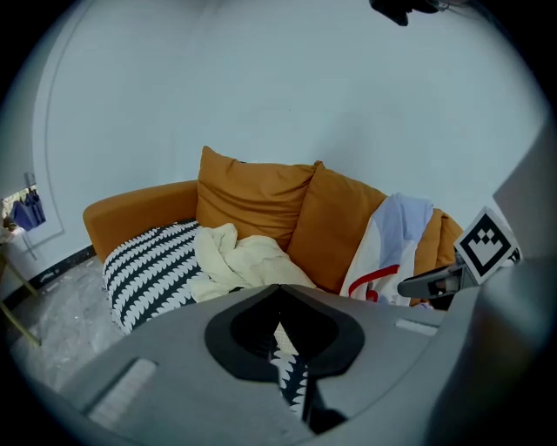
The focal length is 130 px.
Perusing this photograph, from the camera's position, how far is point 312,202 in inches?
12.80

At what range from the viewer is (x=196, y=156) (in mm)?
724

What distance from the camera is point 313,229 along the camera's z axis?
0.316 meters

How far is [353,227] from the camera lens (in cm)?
28.4

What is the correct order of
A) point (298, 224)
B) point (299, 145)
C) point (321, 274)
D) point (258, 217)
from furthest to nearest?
point (299, 145) → point (258, 217) → point (298, 224) → point (321, 274)

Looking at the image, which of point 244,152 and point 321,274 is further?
point 244,152

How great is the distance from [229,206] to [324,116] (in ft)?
1.679

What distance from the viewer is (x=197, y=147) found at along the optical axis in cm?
69.8

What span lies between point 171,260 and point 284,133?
0.631 meters

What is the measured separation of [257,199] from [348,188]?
10.04 inches

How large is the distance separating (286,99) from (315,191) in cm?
47.1

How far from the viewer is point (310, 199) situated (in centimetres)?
33.2

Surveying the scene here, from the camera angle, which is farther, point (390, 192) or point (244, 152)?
point (244, 152)

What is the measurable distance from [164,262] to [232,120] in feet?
2.291

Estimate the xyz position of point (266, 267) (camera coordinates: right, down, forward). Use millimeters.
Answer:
(-21, 100, 265)

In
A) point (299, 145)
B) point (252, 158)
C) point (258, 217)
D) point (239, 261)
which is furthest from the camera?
point (252, 158)

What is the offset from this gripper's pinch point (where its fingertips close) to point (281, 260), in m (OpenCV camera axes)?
(0.003, 0.037, 0.179)

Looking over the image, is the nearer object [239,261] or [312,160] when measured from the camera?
[239,261]

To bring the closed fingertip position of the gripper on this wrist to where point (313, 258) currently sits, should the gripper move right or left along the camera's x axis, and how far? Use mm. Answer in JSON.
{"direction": "right", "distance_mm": 83}

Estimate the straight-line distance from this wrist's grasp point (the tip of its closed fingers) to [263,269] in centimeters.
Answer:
16.4

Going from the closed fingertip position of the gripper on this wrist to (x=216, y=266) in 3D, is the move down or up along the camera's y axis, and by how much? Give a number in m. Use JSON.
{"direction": "down", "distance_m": 0.045}

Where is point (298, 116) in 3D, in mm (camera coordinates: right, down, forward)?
(89, -437, 464)

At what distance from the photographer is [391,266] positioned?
0.219 m

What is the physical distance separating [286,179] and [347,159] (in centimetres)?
29.2

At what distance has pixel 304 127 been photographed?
474 mm

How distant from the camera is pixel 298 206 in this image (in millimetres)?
372

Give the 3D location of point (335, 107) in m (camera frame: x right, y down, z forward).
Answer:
(0.233, -0.449, 0.401)
